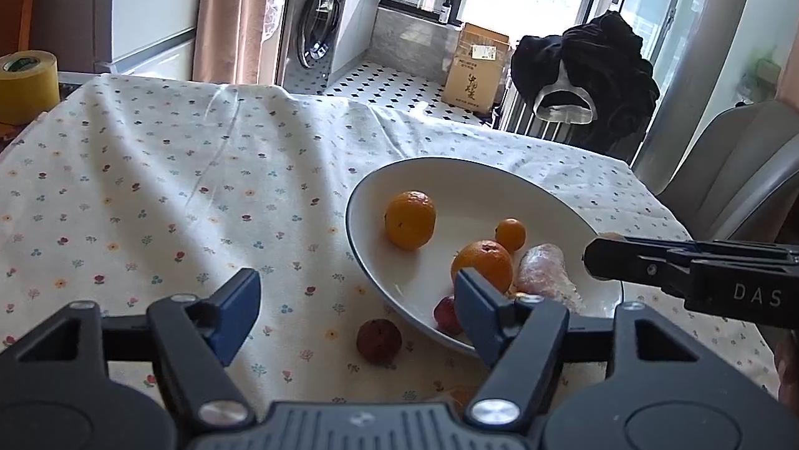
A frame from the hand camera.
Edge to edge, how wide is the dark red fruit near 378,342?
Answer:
about 27 mm
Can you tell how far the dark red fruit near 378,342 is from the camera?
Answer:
about 245 mm
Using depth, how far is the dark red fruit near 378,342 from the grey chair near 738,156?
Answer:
about 1223 mm
